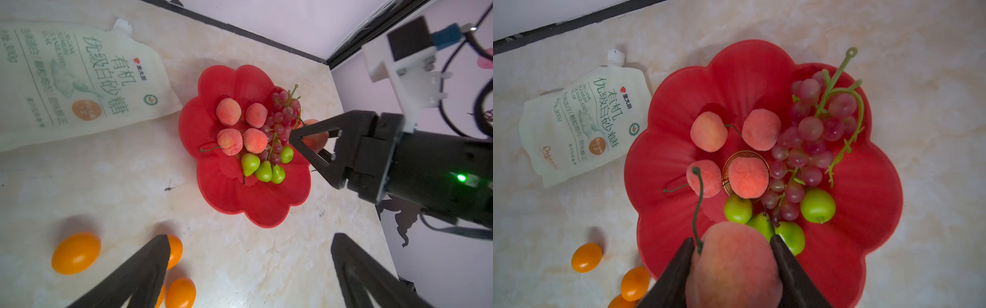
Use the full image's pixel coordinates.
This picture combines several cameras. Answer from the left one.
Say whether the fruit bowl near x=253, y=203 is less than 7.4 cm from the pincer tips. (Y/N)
N.

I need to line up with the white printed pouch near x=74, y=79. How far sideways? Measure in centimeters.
20.3 cm left.

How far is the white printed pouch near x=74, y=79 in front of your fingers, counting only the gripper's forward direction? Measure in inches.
6.1 in.

